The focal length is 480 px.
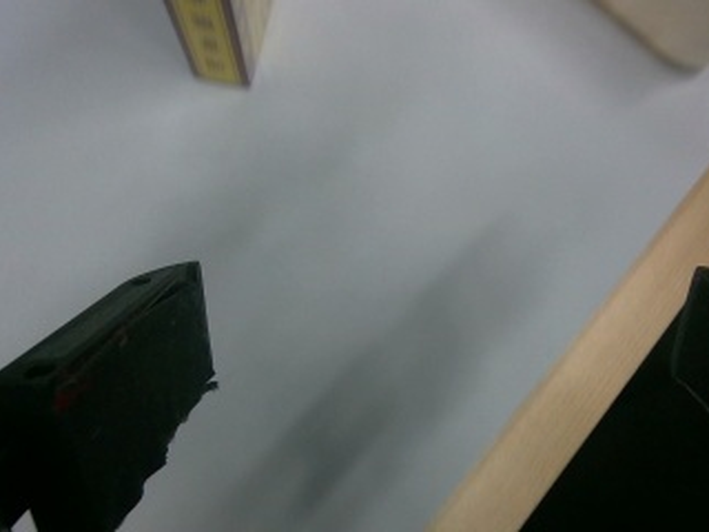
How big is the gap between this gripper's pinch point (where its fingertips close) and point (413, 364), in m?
0.072

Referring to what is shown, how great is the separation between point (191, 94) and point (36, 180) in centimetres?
6.5

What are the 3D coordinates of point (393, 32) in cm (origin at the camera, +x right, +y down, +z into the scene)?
(1.7, -10.3, 21.1)

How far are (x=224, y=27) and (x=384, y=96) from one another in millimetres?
67

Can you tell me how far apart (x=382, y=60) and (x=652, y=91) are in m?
0.126

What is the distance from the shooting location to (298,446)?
17.0 cm

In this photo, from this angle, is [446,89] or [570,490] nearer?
[570,490]

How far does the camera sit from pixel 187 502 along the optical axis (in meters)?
0.165

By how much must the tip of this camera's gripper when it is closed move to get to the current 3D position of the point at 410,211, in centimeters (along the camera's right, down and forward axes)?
(0.3, -2.9, 8.0)

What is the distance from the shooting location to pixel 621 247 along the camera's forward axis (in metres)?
0.192

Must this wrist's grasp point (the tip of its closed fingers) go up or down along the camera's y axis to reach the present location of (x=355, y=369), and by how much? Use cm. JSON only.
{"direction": "down", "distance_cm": 3.0}

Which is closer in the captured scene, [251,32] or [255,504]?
[255,504]

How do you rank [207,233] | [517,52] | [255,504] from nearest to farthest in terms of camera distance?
[255,504] < [207,233] < [517,52]

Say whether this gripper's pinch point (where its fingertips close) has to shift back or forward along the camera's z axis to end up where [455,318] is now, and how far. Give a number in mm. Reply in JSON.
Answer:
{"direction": "forward", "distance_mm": 71}

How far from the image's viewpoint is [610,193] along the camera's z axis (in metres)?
0.198

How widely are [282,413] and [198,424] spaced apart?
0.029 metres

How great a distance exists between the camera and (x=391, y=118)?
0.201m

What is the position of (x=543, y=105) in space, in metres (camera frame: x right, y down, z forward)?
(0.084, -0.071, 0.206)

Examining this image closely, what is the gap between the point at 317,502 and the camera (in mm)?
166

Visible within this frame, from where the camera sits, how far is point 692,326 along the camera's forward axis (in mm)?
82

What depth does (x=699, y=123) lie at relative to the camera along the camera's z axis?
208 millimetres

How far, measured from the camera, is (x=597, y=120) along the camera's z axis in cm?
20.6

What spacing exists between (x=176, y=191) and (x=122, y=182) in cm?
2.0

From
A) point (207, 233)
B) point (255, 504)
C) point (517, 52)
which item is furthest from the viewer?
point (517, 52)

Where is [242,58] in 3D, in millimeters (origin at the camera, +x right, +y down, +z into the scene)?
(-42, -78, 185)

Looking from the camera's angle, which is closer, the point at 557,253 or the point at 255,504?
the point at 255,504

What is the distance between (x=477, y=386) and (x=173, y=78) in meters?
0.171
